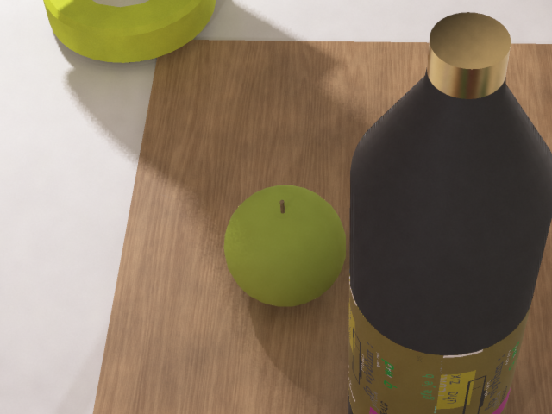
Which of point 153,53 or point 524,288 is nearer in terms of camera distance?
point 524,288

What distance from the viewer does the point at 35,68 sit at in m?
0.864

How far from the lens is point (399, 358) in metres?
0.530

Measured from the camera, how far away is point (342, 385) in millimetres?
683

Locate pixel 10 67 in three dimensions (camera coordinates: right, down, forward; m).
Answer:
(-0.203, -0.107, 0.866)

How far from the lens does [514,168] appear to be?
1.462 ft

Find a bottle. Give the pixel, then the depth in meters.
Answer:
(446, 233), 0.451 meters

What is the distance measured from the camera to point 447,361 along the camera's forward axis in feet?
1.709

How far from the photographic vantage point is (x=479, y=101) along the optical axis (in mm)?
424

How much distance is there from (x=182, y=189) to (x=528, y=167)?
0.370 metres

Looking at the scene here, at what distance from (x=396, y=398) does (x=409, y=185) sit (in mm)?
152

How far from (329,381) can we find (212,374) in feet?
0.234

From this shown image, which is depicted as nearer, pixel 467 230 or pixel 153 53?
pixel 467 230

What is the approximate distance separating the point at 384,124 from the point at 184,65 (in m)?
0.411

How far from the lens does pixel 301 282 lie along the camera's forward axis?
675 millimetres

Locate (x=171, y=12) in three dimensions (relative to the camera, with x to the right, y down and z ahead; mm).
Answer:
(-78, -144, 840)

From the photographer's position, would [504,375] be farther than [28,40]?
No

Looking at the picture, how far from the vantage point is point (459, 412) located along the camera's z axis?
0.563 meters
